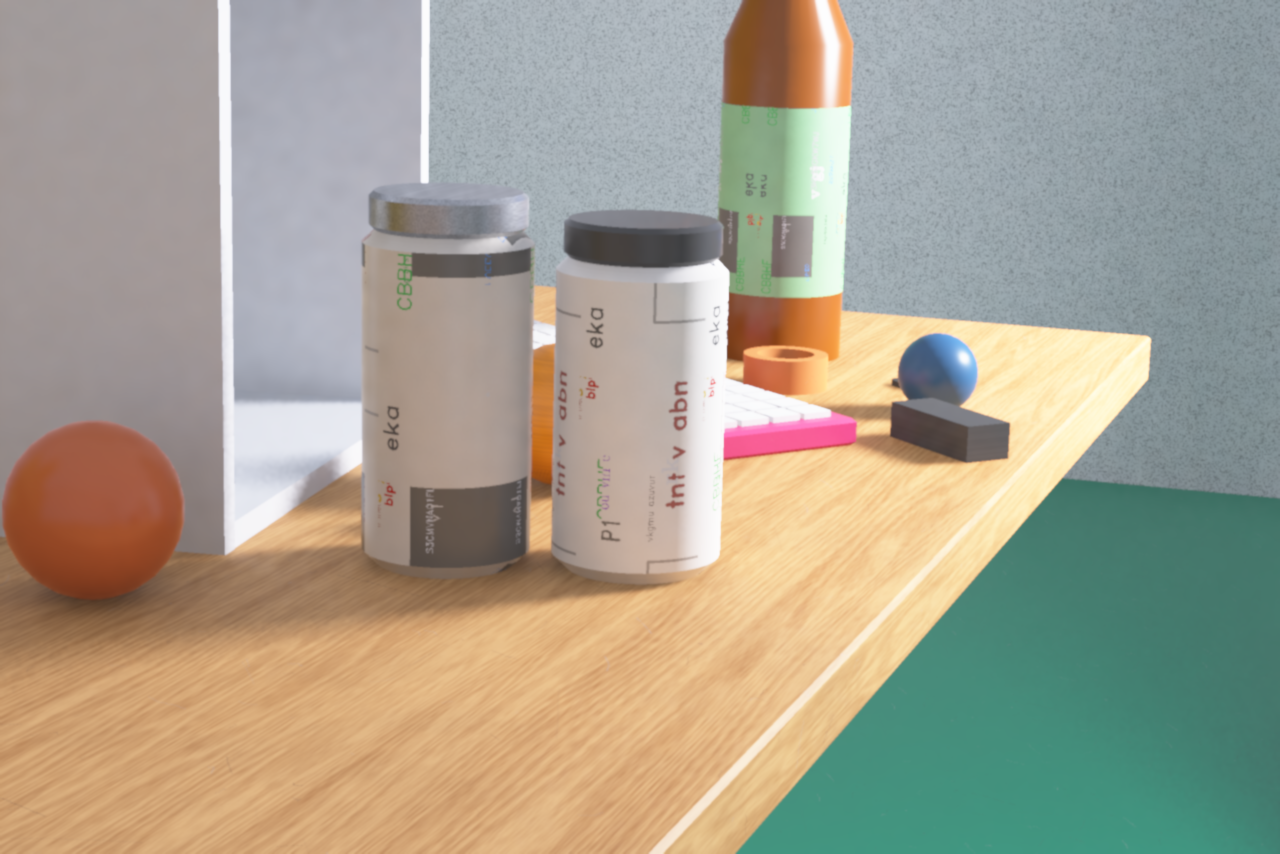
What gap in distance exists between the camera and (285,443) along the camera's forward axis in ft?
3.623

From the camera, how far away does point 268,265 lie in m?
1.206

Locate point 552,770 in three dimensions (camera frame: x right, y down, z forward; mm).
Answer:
(-27, 105, 722)

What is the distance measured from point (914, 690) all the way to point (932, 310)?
4.472 feet

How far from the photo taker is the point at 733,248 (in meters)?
1.391

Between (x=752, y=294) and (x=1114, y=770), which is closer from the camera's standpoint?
(x=752, y=294)

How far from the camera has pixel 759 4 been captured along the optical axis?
136.4cm

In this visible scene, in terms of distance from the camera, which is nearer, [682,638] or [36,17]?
[682,638]

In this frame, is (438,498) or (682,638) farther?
(438,498)

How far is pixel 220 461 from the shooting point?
0.944 m

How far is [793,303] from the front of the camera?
1.385 metres

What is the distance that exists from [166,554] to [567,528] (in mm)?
156

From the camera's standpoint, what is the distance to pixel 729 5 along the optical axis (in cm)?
432.9

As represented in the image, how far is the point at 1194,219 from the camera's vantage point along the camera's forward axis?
4154mm

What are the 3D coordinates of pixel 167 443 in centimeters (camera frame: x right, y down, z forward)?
(-18.9, 0.7, 94.7)

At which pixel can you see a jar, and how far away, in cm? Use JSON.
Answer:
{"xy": [639, 395], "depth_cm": 90.4}

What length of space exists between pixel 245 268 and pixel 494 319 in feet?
1.113

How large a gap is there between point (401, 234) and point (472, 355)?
0.175 feet
